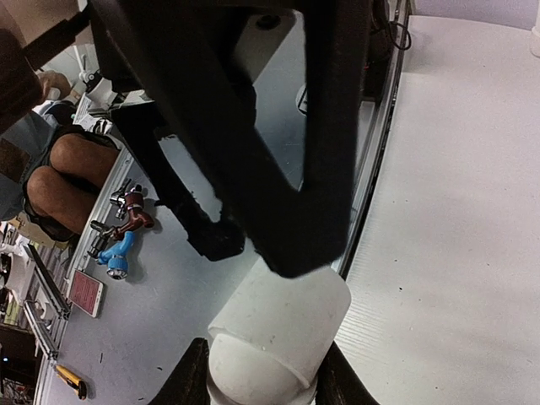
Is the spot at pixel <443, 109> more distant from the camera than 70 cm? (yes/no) No
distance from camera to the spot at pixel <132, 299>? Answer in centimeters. It's about 45.5 cm away.
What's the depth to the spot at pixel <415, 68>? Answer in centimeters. The spot at pixel <415, 68> sits about 39.1 cm away.
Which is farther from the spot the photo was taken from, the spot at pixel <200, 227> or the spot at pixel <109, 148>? The spot at pixel <109, 148> sits farther back.
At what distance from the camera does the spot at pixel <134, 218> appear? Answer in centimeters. I'd say 49.7 cm.
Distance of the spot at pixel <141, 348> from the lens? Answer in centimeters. It's about 40.8 cm away.
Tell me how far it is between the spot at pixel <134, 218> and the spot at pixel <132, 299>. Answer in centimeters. Somewhere around 14.8 cm.
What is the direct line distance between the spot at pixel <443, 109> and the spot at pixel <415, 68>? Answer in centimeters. It's about 9.4 cm.
